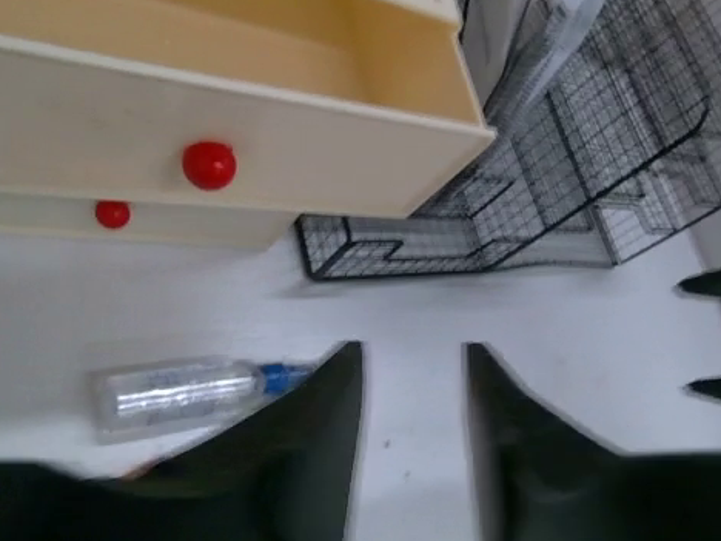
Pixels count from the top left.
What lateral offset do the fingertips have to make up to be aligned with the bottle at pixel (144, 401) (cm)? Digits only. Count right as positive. -16.8
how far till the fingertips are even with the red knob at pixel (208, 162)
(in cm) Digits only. 8.8
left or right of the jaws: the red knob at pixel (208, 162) left
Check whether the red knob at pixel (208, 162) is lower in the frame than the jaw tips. no
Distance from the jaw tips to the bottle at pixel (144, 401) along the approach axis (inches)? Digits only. 3.6
